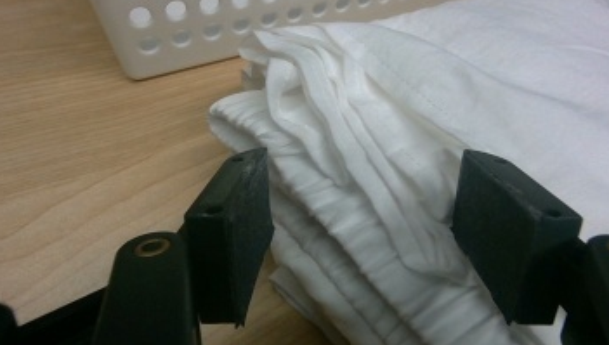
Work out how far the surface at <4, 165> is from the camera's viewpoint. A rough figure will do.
About 6 inches

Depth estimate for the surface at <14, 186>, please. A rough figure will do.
About 6 inches

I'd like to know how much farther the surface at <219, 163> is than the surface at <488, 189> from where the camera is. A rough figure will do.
About 4 inches

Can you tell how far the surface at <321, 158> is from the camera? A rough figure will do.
About 4 inches

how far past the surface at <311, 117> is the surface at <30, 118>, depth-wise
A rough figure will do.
About 2 inches

